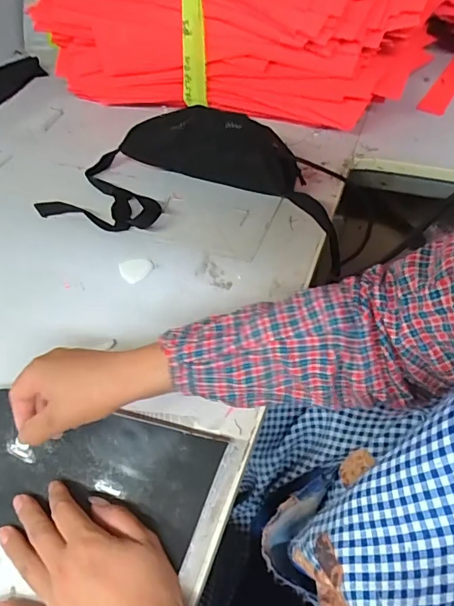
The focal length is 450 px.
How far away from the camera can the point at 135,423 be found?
0.414 metres

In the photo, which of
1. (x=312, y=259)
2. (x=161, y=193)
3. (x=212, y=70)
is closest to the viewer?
(x=312, y=259)

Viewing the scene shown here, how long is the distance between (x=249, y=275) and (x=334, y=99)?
346 mm

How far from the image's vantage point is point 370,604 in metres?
0.253

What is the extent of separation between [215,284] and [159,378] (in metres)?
0.214

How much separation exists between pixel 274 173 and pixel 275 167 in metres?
0.010

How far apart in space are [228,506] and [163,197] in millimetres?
449

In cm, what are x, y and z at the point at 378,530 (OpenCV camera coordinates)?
(9.2, 13.8, 27.0)

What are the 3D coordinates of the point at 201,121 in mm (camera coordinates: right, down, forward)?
(-36, -251, 616)

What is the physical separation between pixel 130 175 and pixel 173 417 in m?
0.429

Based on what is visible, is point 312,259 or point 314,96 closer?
point 312,259

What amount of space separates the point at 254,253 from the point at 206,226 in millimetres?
80

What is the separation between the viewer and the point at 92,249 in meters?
0.606

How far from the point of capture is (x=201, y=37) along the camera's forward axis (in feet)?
2.406

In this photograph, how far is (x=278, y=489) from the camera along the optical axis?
1.604ft

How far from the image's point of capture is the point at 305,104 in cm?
72.6

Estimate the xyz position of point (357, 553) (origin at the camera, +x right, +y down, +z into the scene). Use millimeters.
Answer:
(80, 154, 275)

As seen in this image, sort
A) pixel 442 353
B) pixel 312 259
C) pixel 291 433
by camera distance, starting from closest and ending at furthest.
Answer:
1. pixel 442 353
2. pixel 291 433
3. pixel 312 259

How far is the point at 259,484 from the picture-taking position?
505 millimetres

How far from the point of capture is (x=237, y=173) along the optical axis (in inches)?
25.17

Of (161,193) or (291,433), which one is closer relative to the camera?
(291,433)

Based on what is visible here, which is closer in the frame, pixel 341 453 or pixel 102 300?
pixel 341 453

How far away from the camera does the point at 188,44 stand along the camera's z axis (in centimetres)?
74.4
